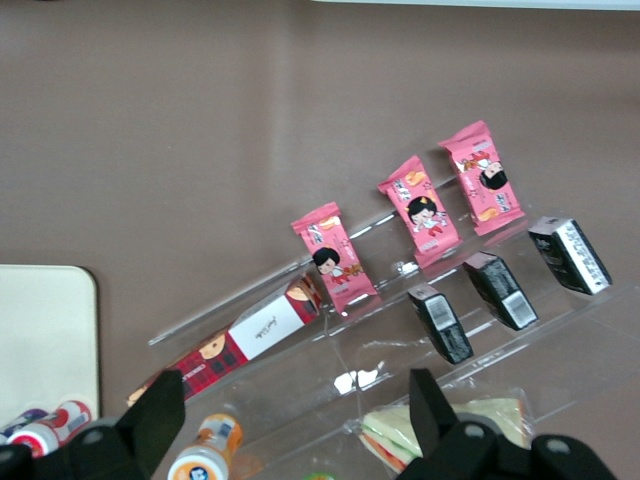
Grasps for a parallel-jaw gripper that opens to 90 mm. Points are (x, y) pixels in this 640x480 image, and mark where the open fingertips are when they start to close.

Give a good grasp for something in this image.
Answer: [[443, 186], [508, 173]]

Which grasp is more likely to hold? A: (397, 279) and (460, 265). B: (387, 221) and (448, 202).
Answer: B

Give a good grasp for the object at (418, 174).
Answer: [[392, 225], [442, 198]]

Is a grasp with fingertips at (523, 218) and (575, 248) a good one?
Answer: No

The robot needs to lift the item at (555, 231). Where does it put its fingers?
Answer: [[521, 259], [606, 248]]

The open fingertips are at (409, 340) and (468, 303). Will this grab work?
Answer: Yes

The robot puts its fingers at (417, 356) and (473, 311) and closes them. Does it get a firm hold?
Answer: Yes

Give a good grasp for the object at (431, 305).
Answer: [[415, 333], [460, 308]]

